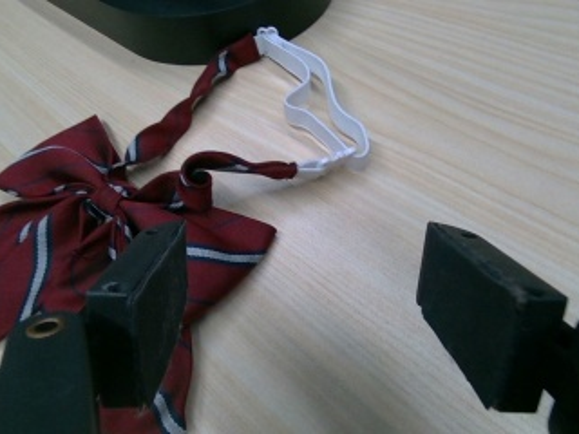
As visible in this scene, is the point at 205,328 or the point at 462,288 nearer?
the point at 462,288

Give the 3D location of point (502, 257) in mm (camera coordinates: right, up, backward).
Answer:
(42, -8, -80)

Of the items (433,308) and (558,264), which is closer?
(433,308)

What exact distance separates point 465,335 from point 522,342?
14 mm

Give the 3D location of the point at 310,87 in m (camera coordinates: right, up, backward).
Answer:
(0.010, 0.066, -0.202)

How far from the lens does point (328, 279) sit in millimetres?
146

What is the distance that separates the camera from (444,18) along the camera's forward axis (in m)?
0.225

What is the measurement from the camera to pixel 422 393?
123 millimetres

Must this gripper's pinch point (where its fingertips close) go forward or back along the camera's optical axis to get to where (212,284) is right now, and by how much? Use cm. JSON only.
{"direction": "forward", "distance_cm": 2.4}

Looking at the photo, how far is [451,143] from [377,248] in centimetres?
6.3

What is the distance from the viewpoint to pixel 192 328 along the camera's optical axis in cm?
13.9

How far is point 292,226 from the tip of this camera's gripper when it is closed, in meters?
0.046

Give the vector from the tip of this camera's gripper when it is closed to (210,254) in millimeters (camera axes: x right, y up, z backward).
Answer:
(-30, -5, -28)

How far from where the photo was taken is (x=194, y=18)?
7.70 inches

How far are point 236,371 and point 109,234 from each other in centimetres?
7.3

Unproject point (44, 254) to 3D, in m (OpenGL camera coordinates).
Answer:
(-0.098, -0.015, -0.150)

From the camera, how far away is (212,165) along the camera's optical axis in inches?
5.96

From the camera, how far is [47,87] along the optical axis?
22.2 cm

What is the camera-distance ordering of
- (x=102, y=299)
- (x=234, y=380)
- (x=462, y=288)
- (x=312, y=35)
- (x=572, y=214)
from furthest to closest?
(x=312, y=35) > (x=572, y=214) > (x=234, y=380) > (x=462, y=288) > (x=102, y=299)

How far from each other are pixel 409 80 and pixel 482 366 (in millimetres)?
157

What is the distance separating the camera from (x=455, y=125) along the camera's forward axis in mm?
181

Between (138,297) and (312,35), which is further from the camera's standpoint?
(312,35)

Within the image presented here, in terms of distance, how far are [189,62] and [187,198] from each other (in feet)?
0.347

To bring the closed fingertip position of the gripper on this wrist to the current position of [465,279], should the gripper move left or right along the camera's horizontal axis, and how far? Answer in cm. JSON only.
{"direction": "right", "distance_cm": 3.4}

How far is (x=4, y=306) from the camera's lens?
0.144m

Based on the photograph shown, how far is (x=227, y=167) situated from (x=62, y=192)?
7.3 centimetres

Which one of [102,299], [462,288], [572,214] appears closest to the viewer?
[102,299]
